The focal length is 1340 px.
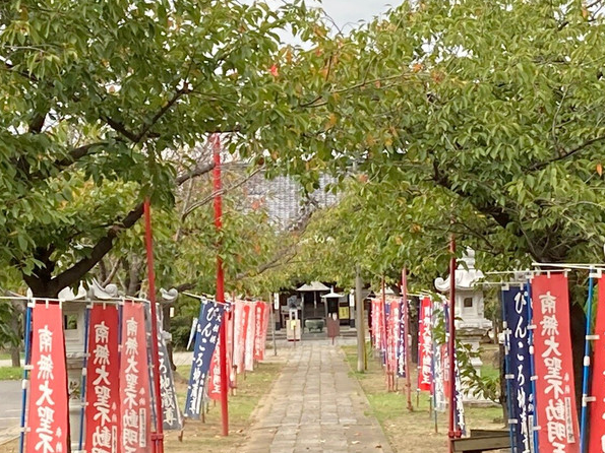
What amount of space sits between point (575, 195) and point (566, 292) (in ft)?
4.92

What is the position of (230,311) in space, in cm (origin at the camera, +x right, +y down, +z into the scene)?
(-172, 202, 3190)

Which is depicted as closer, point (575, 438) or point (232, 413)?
point (575, 438)

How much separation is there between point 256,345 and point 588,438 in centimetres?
3233

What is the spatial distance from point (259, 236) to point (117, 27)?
13795mm

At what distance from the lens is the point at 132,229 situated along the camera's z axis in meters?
14.7

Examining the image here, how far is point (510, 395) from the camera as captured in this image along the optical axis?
42.2 feet

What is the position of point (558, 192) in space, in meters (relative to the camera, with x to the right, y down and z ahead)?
(1.98, -0.26, 10.34)

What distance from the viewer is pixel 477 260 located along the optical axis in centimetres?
1418

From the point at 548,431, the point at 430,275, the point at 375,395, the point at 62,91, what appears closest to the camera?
the point at 62,91

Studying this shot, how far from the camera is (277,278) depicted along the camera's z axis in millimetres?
41398

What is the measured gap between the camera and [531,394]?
39.5ft

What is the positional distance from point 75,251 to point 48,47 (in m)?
3.51

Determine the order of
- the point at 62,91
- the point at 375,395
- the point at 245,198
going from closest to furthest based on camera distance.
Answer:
the point at 62,91 → the point at 245,198 → the point at 375,395

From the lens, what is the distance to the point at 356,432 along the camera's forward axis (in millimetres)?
21275

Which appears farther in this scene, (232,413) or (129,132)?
(232,413)

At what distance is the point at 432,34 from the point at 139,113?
2966mm

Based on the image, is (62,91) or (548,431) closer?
(62,91)

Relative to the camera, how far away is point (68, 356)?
15023 millimetres

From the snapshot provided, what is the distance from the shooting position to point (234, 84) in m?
10.6

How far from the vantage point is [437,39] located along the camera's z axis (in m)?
12.1

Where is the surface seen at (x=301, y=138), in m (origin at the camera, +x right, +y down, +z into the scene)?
(-0.01, -0.68, 10.34)

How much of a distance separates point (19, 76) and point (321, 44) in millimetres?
2520
